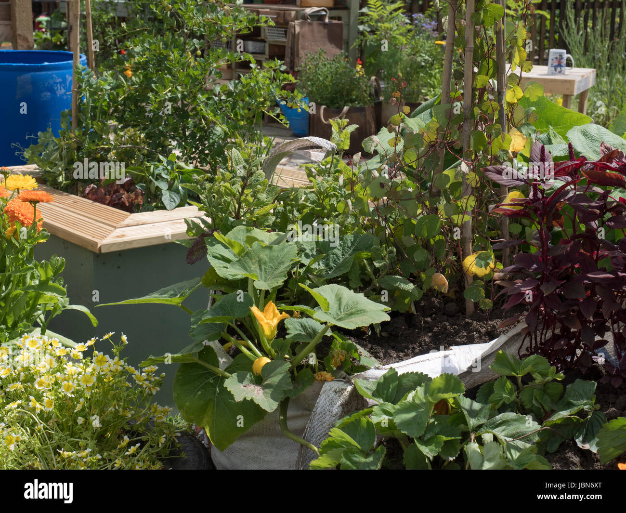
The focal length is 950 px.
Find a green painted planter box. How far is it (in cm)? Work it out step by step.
Position in the image: (123, 277)
Edges: (43, 187), (174, 405)
Size in pixels = √((174 − 43)² + (405 − 187)²) = 254 px
Physical size ≈ 69.7 cm
Distance = focal length × physical size ÷ size in pixels = 950 × 69.7 ÷ 254 = 260.7 cm
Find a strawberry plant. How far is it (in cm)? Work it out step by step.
Position in the image: (465, 419)
Edges: (330, 434), (598, 406)
Size in pixels = √((598 − 330)² + (434 − 406)²) = 269 px
Physical size ≈ 48.4 cm
Distance = focal length × physical size ÷ size in pixels = 950 × 48.4 ÷ 269 = 170.9 cm
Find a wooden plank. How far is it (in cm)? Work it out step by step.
Position in the image: (144, 235)
Edges: (100, 245), (187, 227)
Size in pixels = √((187 − 100)² + (245 − 227)²) = 89 px
Physical size ≈ 23.8 cm
Distance = focal length × physical size ÷ size in pixels = 950 × 23.8 ÷ 89 = 254.0 cm
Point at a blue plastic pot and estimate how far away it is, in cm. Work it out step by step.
Position in the image: (297, 118)
Edges: (293, 108), (304, 136)
Size in pixels = √((304 − 293)² + (136 − 108)²) = 30 px
Physical size ≈ 15.1 cm
Distance = focal length × physical size ÷ size in pixels = 950 × 15.1 ÷ 30 = 478.2 cm
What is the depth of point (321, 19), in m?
5.641
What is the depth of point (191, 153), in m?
3.031
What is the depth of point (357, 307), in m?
1.796
